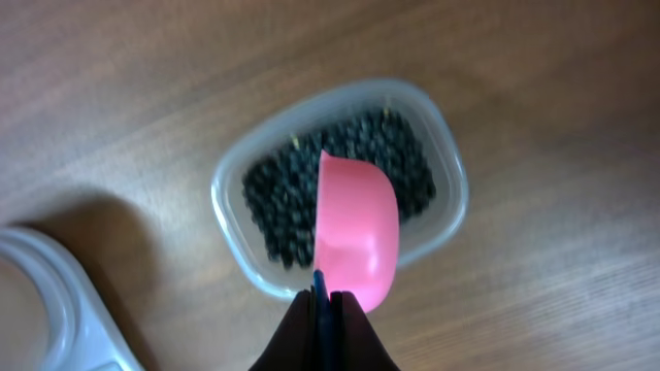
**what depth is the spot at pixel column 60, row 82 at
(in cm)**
29.4 cm from the camera.

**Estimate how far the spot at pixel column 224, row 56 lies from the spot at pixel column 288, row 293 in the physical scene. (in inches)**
They're about 7.8 in apart.

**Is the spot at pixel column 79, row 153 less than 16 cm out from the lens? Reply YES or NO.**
NO

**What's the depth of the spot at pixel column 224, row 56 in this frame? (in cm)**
It's about 27.9 cm away.

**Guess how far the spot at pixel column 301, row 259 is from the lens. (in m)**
Around 0.248 m.

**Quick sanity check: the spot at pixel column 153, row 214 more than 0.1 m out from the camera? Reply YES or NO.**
YES

